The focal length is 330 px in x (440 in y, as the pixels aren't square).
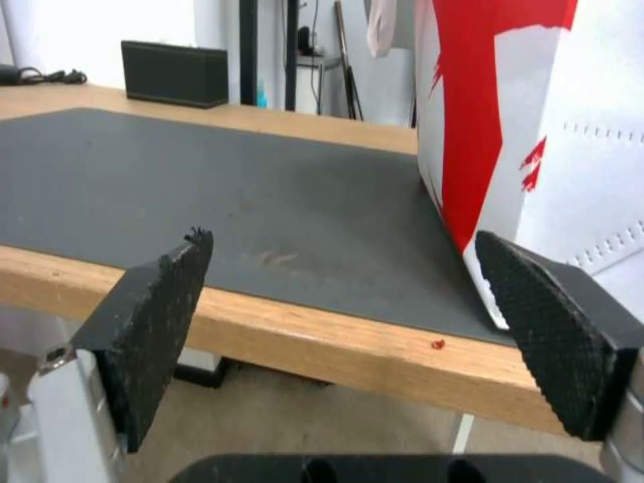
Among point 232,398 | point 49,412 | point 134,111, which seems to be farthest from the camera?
point 232,398

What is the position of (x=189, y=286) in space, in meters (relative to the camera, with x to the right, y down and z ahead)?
(-0.045, 0.012, 0.109)

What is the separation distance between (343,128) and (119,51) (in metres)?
0.633

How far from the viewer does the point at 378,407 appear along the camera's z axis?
118.5cm

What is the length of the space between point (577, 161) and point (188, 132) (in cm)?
53.4

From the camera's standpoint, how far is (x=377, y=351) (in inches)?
8.27

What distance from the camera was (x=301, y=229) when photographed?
313 millimetres

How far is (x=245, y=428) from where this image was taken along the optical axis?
42.64 inches

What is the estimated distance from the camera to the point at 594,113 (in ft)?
0.591

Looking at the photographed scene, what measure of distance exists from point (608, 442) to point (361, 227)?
10.15 inches

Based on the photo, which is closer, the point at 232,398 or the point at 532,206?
the point at 532,206

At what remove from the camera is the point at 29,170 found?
14.52 inches

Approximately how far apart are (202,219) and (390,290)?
0.599ft

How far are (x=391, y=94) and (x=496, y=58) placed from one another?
2875 mm

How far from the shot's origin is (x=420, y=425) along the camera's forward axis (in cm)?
114.0

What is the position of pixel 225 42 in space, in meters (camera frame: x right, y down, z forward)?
(-0.293, -0.439, 0.975)

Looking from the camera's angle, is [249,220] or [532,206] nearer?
[532,206]

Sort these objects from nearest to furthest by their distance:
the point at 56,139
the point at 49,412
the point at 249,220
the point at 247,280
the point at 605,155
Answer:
the point at 49,412 < the point at 605,155 < the point at 247,280 < the point at 249,220 < the point at 56,139

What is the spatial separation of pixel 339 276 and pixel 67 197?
282mm

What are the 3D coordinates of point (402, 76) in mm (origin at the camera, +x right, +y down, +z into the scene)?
(690, -1053, 2837)

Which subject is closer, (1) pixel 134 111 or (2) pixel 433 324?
(2) pixel 433 324

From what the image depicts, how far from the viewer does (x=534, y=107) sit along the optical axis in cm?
18.7

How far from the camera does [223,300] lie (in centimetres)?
22.9
